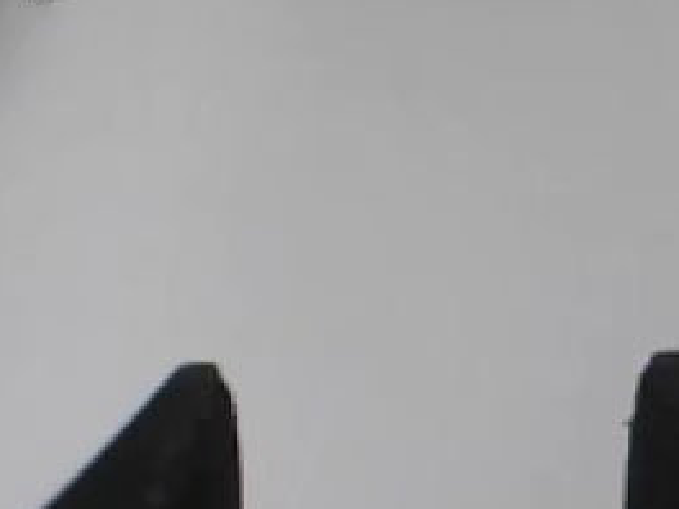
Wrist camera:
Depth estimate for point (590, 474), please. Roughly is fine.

36 cm

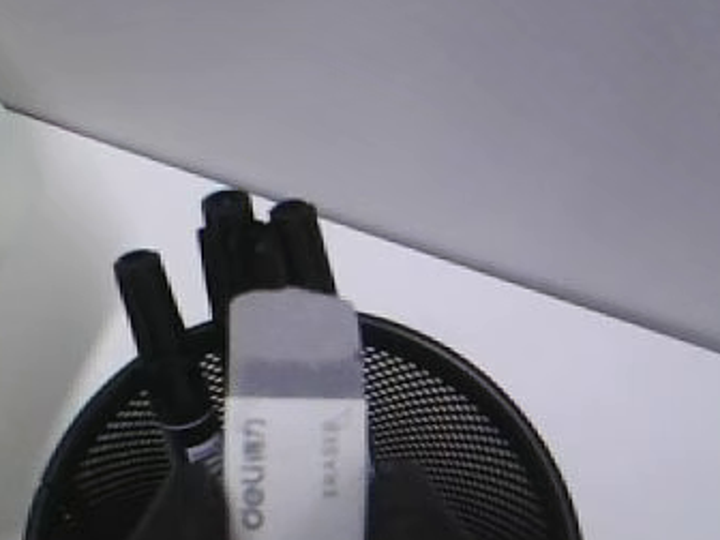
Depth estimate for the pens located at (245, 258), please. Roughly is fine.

14 cm

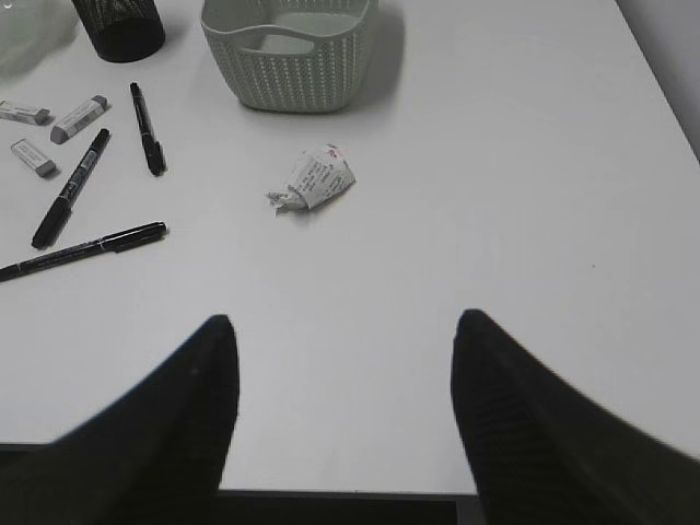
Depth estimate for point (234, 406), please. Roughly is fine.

12 cm

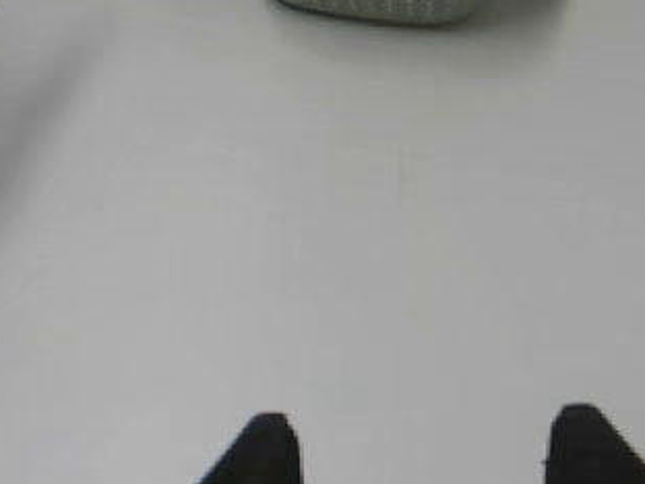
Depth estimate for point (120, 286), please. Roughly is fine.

43 cm

